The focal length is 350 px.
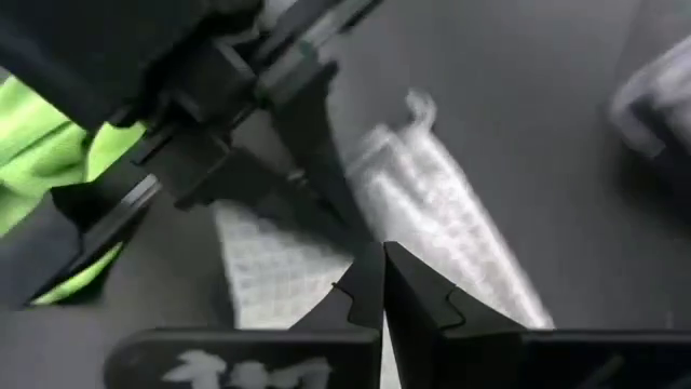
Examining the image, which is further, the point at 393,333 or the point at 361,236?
the point at 361,236

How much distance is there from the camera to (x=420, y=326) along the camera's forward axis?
0.067 meters

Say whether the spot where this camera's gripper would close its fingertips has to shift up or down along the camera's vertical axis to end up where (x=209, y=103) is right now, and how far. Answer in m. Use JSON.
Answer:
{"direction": "up", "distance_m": 0.050}

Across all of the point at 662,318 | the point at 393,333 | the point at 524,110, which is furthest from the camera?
the point at 524,110

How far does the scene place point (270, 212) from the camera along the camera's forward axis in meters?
0.148

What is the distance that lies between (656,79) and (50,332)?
321mm

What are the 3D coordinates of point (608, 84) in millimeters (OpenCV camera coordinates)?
(134, -57, 177)

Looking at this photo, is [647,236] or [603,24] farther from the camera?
[603,24]

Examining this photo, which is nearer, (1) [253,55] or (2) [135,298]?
(1) [253,55]

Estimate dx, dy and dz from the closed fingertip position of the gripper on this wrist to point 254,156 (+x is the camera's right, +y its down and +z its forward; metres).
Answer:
(-0.046, -0.034, 0.025)

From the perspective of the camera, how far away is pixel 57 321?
19.3cm

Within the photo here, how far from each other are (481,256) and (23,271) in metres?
0.168

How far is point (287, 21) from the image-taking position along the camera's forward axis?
138mm

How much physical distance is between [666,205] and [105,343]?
269 millimetres

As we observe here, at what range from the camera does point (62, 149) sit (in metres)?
0.224

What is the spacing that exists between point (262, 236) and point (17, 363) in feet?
0.488

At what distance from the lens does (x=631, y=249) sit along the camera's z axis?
13.8 cm

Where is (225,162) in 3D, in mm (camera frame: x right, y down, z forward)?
(-45, -12, 128)

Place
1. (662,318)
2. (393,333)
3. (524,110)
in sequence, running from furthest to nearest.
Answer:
(524,110)
(662,318)
(393,333)

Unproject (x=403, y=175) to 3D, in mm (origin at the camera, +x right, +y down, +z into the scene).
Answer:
(29, -10, 181)

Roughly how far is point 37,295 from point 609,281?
0.676ft

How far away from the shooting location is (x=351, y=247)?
16.4cm

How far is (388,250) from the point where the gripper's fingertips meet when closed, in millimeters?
13

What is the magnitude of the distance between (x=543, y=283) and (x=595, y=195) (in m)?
0.048

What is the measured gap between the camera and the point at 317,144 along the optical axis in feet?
0.478

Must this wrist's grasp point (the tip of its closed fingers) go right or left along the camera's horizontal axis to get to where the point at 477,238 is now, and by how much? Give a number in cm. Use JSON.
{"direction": "right", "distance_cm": 4.8}

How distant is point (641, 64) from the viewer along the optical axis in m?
0.178
